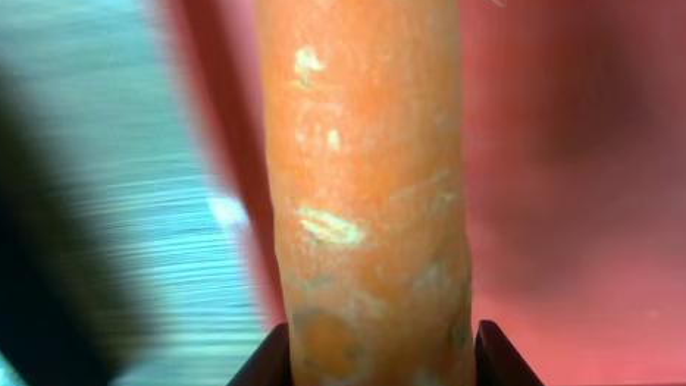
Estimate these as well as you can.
Input: Work out how far the point at [118, 270] is from the camera's viewpoint.
Options: 203 mm | 315 mm | 490 mm | 131 mm
Output: 203 mm
Input: What is the depth value of the point at [163, 335]?
Options: 151 mm | 220 mm | 72 mm | 104 mm
Output: 220 mm
Input: Please estimate how far the point at [8, 118] lies from the point at [62, 329].
Options: 131 mm | 90 mm
Output: 90 mm
